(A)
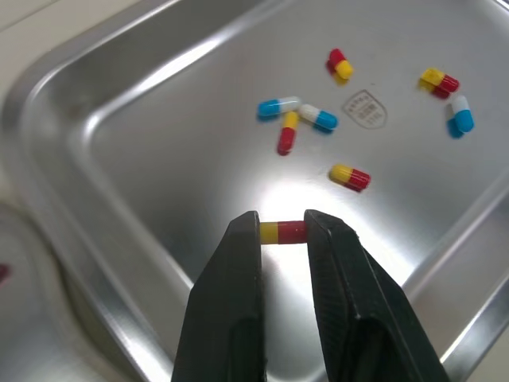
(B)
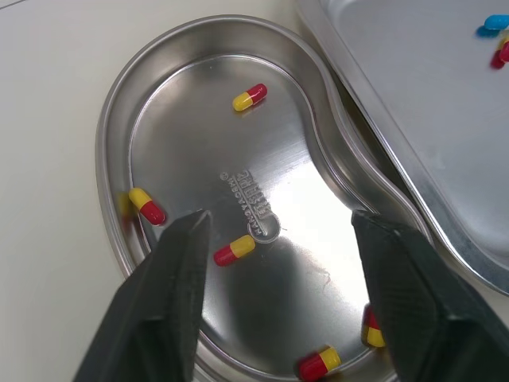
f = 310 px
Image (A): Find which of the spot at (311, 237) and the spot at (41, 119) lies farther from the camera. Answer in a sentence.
Comparing the spot at (311, 237) with the spot at (41, 119), the object at greater depth is the spot at (41, 119).
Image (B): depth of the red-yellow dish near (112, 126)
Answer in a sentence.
Measured from the camera, the red-yellow dish near (112, 126) is 155 millimetres away.
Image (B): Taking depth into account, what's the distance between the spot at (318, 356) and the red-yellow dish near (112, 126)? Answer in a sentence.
The real-world distance between the spot at (318, 356) and the red-yellow dish near (112, 126) is approximately 142 millimetres.
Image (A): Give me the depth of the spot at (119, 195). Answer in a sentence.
The range from the camera to the spot at (119, 195) is 143 millimetres.
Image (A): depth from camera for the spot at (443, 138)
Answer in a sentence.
Relative to the camera, the spot at (443, 138) sits at a depth of 164 millimetres.
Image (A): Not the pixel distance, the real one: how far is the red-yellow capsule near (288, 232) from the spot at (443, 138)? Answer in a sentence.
The Euclidean distance from the red-yellow capsule near (288, 232) to the spot at (443, 138) measures 116 millimetres.
